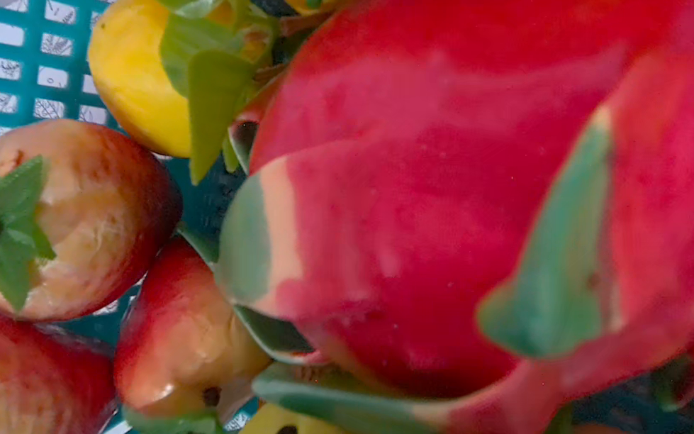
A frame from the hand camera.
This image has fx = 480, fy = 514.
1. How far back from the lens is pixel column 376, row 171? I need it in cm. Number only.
6.7
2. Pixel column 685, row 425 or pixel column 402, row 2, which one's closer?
pixel column 402, row 2
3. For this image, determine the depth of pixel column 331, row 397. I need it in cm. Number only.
8.0
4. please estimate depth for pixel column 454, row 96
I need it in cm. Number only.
6.2
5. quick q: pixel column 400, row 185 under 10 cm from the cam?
yes
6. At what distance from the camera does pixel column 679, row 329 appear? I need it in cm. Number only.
6.1
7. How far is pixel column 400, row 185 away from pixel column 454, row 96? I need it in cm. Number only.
1.4
